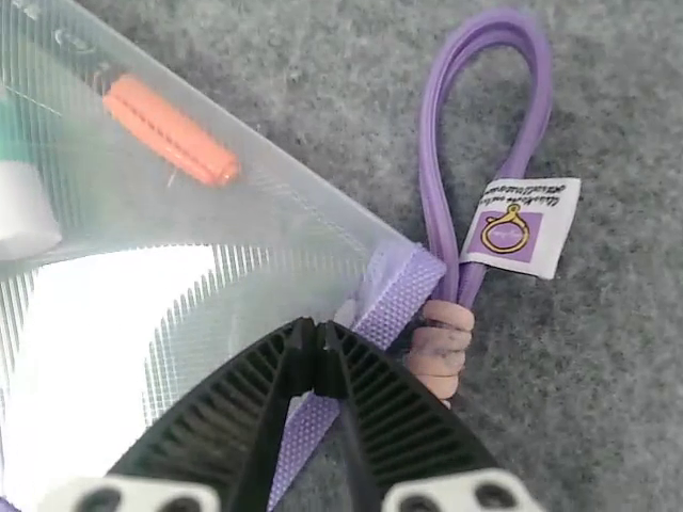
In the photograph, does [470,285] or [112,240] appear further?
[112,240]

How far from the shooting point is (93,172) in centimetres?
15.9

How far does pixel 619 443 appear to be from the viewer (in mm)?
143

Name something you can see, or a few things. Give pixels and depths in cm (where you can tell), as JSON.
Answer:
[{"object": "small white square tag", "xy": [515, 226]}, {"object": "orange cap", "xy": [172, 130], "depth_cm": 15.3}, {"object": "purple loop strap", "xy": [480, 97], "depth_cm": 16.0}]

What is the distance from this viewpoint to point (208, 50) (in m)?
0.156

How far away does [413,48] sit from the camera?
0.522 feet

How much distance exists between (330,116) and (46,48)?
0.326ft

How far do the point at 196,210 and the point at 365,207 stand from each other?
0.056 metres

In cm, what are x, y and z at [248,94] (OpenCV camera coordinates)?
(-3.3, -5.2, 15.4)

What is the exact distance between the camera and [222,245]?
0.158m

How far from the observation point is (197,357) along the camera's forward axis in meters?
0.158

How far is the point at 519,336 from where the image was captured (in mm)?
148

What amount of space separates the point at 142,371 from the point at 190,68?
3.89 inches

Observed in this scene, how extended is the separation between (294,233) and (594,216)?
0.318ft

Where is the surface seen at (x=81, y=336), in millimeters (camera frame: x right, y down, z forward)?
(-86, 26, 155)

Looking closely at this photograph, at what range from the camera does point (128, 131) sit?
0.159 metres

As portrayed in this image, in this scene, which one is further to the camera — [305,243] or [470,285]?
[305,243]
